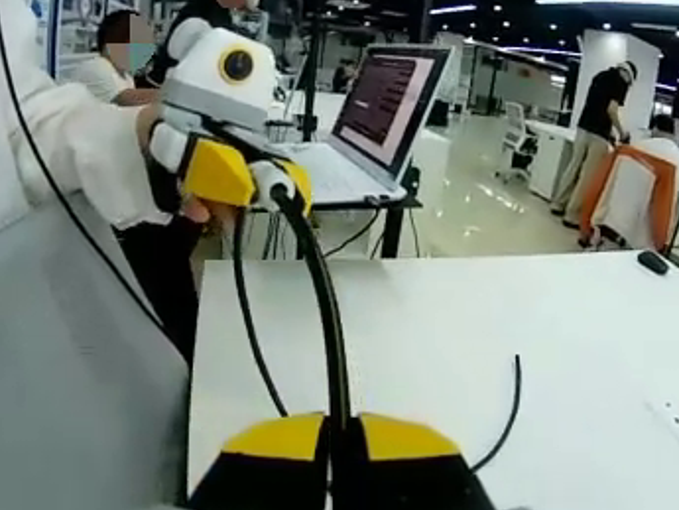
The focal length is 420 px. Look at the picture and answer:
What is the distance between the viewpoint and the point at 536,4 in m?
4.588

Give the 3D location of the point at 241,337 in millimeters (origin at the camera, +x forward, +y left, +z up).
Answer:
(525, 128, -108)

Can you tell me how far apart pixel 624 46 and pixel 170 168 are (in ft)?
21.993

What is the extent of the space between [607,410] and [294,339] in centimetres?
42.8

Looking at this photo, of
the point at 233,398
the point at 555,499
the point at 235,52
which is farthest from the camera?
the point at 233,398

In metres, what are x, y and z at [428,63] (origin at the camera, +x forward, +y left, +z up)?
(0.608, -0.142, 0.305)

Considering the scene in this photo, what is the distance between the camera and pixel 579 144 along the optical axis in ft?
10.532

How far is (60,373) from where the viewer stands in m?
0.256

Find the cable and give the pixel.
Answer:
(329, 327)

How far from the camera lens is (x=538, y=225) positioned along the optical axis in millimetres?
3388

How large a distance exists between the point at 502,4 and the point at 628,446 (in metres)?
6.090

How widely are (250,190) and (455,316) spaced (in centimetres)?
51.0

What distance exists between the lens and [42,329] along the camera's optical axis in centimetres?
25.0

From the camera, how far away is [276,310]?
23.22 inches

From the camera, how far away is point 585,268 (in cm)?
82.8

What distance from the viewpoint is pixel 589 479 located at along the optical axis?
1.108 feet

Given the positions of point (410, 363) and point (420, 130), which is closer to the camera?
point (410, 363)

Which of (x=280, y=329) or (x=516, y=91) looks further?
(x=516, y=91)
